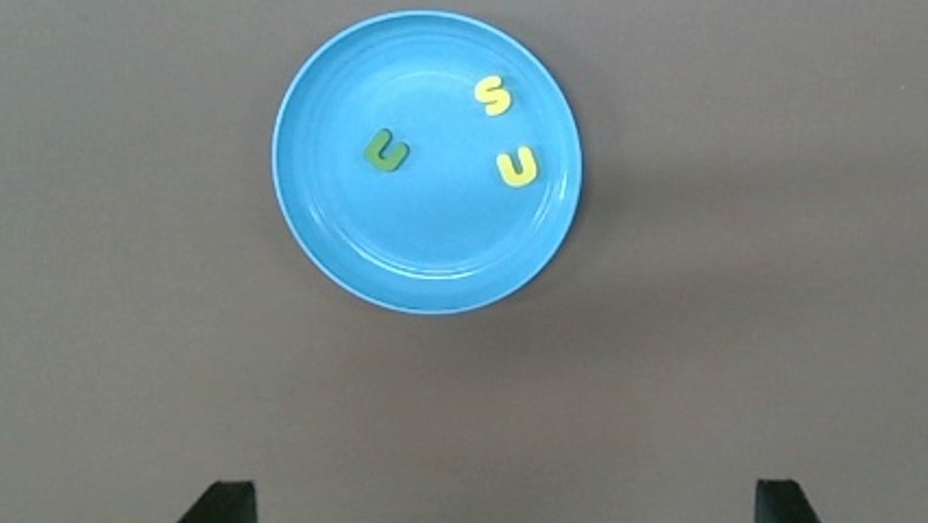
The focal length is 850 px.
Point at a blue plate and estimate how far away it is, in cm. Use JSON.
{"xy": [428, 171], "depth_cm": 55.7}
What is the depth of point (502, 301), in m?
0.582
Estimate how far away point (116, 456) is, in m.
0.612
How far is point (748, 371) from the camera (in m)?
0.591
